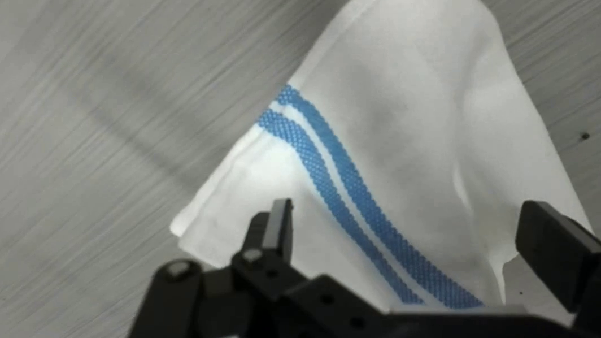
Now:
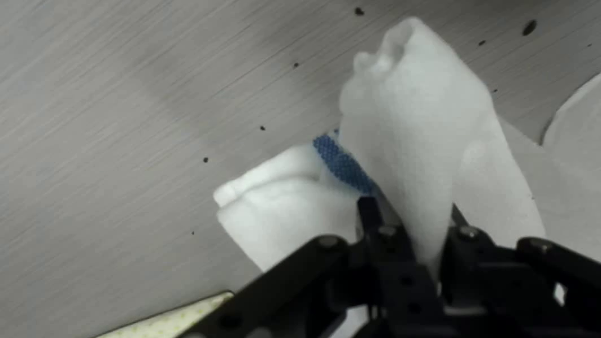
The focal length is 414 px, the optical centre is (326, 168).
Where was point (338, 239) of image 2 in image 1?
on the gripper
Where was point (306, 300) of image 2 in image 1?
on the gripper
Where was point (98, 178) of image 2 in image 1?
hidden
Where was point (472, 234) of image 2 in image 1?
on the gripper
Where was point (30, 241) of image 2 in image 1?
out of view
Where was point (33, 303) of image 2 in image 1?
out of view
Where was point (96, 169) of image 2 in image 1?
hidden
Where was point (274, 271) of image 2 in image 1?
on the gripper
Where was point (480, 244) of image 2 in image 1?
on the gripper
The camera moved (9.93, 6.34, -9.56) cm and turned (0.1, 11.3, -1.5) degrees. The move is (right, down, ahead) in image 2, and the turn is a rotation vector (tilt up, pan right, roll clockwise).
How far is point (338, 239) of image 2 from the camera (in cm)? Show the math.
Same point in image 1: it moves with the camera, so can't triangulate
Depth by eye ~ 12.0 cm
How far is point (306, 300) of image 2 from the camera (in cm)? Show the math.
Same point in image 1: it moves with the camera, so can't triangulate
Depth by eye ~ 10.1 cm
